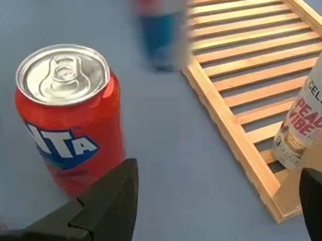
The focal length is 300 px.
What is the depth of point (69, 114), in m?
0.17
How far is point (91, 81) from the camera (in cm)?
18.2
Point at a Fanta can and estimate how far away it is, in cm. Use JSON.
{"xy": [70, 124], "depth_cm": 17.6}
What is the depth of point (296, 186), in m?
0.23
